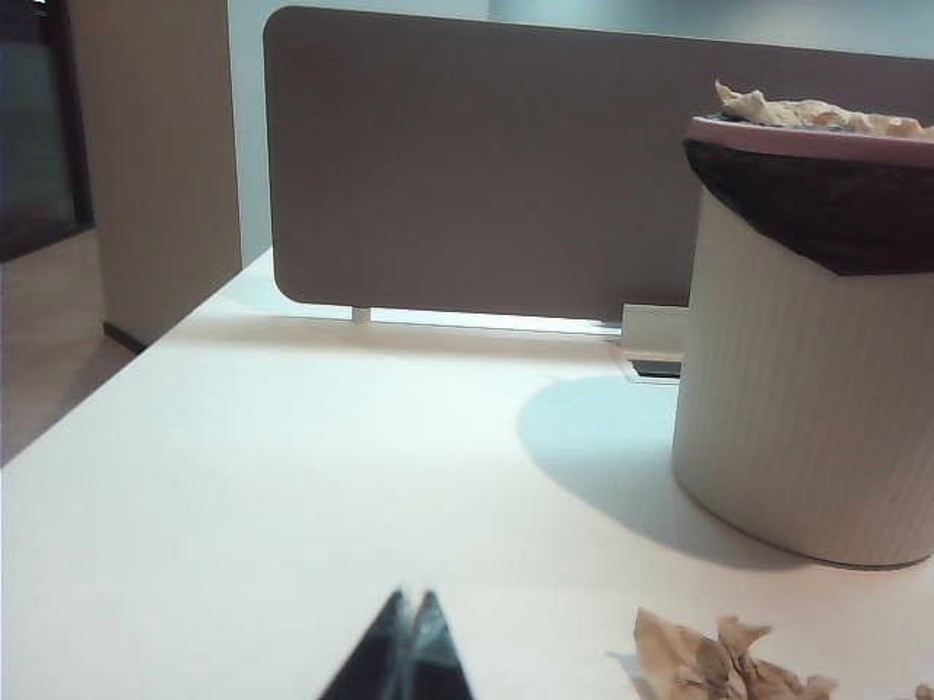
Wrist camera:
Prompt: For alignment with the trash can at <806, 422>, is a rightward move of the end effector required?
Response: yes

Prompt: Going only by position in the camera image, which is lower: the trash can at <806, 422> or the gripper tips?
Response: the gripper tips

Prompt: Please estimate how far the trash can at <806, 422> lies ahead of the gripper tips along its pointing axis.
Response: approx. 26.9 cm

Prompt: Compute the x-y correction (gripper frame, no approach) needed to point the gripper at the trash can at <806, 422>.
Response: right: 20.4 cm, down: 15.3 cm

